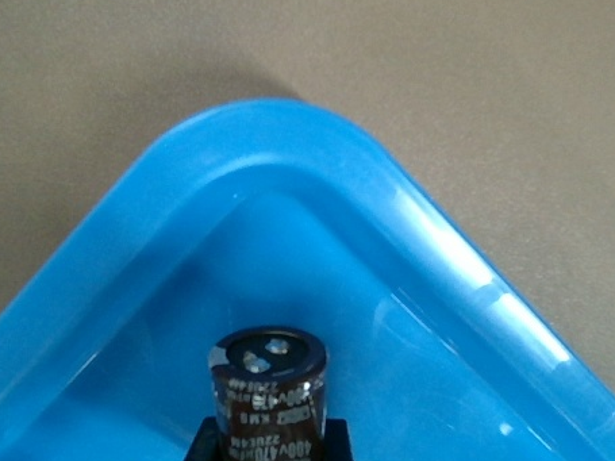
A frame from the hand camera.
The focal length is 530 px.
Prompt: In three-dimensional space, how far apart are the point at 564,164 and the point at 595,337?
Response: It comes to 57 mm.

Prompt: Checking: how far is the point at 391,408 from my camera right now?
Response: Estimated at 161 mm.

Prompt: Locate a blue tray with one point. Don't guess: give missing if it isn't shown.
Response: 437,256

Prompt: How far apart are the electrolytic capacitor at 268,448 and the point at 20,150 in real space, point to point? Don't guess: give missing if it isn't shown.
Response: 100 mm or so.

